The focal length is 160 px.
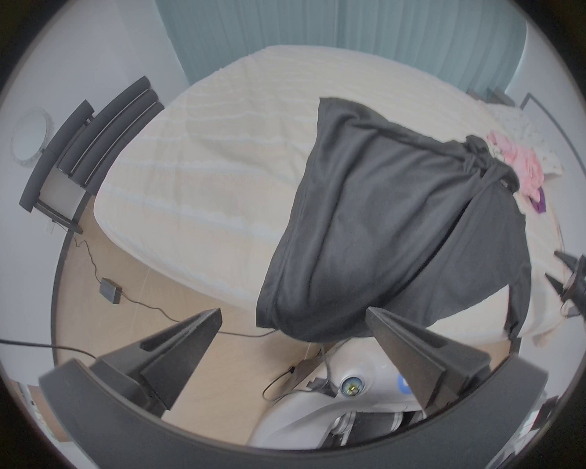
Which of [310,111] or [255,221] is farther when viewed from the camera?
[310,111]

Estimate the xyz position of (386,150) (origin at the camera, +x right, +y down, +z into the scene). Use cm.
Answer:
(14.7, -12.9, 20.6)

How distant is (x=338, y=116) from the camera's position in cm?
23.5

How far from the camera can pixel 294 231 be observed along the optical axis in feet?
0.563

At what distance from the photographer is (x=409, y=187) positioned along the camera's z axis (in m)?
0.180

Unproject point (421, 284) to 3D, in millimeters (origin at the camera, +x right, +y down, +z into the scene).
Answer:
(140, 54, 137)

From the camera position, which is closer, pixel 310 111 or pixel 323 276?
pixel 323 276

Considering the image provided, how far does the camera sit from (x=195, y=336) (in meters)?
0.065

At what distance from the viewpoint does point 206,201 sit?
7.66 inches

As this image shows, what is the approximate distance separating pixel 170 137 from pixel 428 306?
0.534 metres

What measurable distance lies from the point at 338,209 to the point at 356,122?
189 millimetres

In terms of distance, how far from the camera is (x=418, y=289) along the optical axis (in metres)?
0.136

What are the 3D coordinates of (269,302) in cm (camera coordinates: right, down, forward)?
(-2.3, 6.9, 15.3)

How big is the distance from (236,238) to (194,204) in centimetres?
8.5

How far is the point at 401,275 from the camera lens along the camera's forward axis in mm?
142

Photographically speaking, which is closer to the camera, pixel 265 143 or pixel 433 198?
pixel 433 198

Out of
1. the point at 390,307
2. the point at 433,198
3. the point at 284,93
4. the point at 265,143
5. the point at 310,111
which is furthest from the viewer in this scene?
the point at 284,93

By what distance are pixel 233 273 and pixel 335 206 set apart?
13.6 cm

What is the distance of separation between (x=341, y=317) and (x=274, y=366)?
22.00 inches

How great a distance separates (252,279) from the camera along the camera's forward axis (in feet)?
0.539

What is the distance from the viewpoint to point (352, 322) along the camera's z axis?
0.139 metres

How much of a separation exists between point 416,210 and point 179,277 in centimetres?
34.3

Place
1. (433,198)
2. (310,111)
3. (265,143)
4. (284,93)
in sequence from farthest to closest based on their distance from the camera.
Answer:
(284,93) → (310,111) → (265,143) → (433,198)
